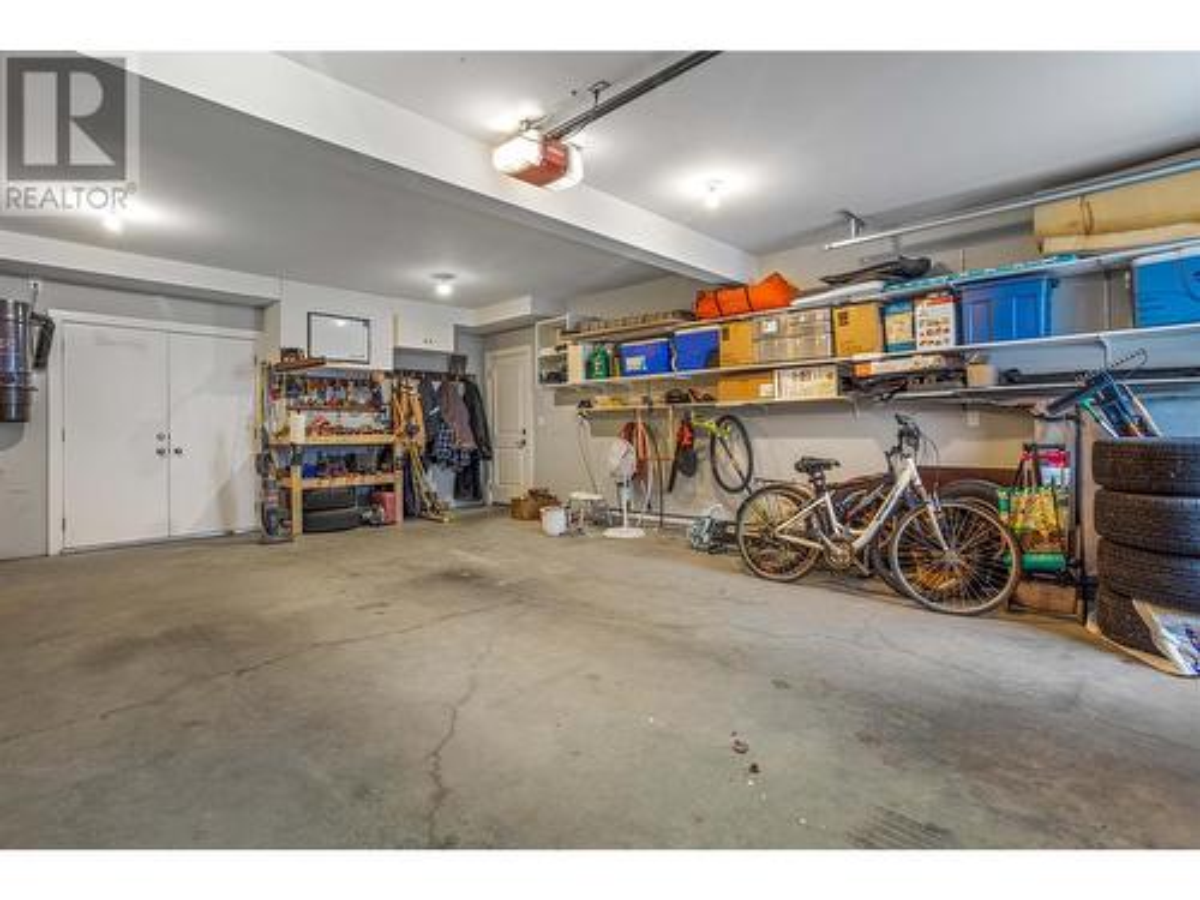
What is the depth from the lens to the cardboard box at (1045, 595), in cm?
342.7
